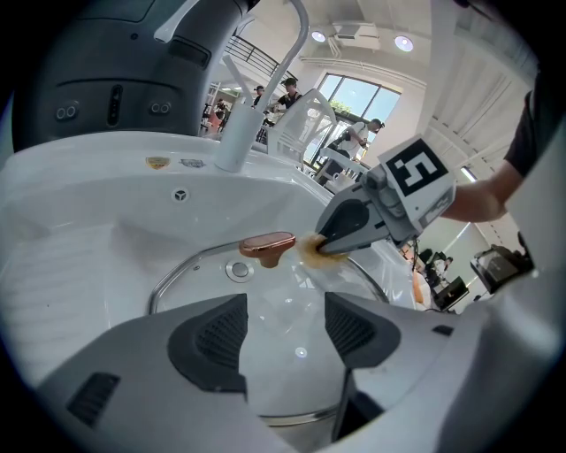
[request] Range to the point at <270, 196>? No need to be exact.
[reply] ~0.31 metres
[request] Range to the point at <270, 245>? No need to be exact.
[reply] ~0.14 metres
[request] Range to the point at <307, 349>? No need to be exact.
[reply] ~0.20 metres
